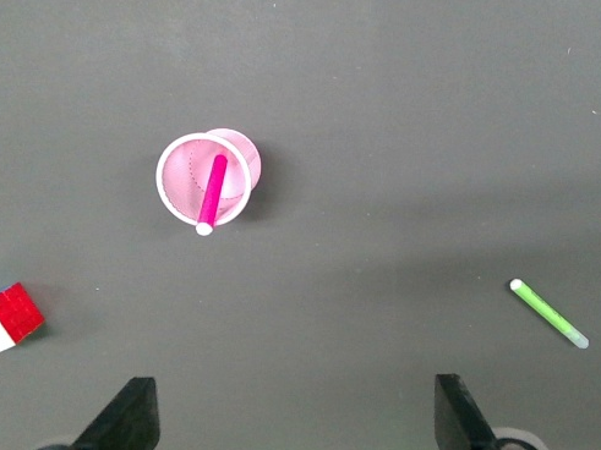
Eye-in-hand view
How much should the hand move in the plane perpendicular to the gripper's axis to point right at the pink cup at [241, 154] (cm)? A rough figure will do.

left 7, up 11

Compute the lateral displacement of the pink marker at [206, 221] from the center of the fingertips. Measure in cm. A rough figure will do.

left 10

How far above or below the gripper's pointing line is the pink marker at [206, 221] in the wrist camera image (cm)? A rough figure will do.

up 4

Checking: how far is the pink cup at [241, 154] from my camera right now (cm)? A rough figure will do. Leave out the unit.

44

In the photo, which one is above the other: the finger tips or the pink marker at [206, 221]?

the pink marker at [206, 221]

